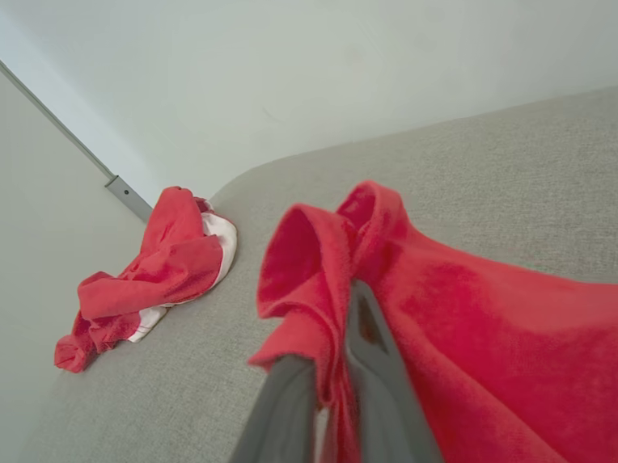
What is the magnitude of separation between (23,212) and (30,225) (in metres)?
0.031

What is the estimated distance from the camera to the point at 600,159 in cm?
22.0

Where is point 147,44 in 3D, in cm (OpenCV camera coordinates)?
(-28.9, -33.7, 80.1)

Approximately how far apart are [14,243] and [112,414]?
0.783 meters

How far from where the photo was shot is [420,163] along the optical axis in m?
0.334

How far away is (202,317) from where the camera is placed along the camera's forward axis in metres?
0.350

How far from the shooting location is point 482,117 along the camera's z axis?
0.355 m

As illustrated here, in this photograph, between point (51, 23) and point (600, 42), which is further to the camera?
point (51, 23)

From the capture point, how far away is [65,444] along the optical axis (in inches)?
14.40

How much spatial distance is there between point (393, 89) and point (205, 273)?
1.231 ft

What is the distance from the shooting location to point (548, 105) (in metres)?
0.306

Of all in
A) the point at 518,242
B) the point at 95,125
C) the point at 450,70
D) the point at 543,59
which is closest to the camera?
the point at 518,242

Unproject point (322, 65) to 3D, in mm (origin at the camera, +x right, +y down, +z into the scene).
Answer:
(22, -241, 614)

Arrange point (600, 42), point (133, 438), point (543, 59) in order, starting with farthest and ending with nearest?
point (543, 59) > point (600, 42) > point (133, 438)

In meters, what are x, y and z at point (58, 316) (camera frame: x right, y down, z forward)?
(-0.593, 0.204, 0.987)

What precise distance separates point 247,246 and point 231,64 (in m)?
0.434

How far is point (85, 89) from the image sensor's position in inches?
40.54

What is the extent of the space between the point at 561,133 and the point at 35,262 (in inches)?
42.15

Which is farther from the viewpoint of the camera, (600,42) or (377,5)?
(377,5)

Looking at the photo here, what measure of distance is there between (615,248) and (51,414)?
525mm

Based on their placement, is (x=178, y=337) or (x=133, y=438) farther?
(x=178, y=337)

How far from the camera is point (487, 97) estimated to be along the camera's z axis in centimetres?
50.1

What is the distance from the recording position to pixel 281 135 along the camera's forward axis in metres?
0.764
